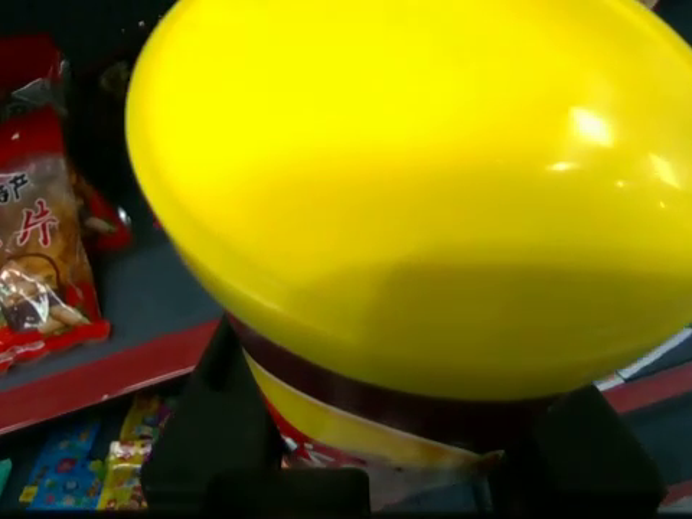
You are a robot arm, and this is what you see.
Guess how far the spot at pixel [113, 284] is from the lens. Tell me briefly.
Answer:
The distance between the lens and the spot at pixel [113, 284] is 49.8 cm.
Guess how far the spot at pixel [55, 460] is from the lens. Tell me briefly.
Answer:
The distance between the lens and the spot at pixel [55, 460] is 81.5 cm.
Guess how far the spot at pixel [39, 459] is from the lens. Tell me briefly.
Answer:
The distance between the lens and the spot at pixel [39, 459] is 82.6 cm.
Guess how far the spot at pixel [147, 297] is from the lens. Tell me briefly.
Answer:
The distance between the lens and the spot at pixel [147, 297] is 46.6 cm.
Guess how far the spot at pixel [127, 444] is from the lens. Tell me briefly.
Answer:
The distance between the lens and the spot at pixel [127, 444] is 80.6 cm.
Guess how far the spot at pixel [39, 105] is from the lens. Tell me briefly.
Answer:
The distance between the lens and the spot at pixel [39, 105] is 53.9 cm.
